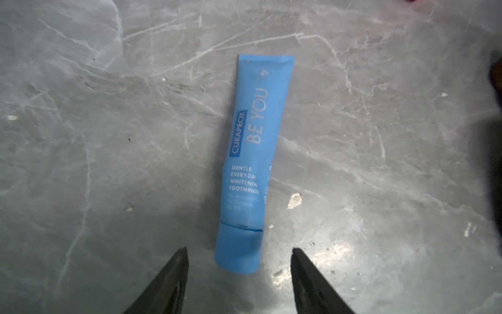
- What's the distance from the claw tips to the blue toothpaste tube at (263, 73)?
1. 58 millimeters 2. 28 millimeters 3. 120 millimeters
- 3
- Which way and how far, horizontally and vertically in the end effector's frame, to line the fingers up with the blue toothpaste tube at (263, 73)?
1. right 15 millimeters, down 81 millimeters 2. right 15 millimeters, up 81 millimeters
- 2
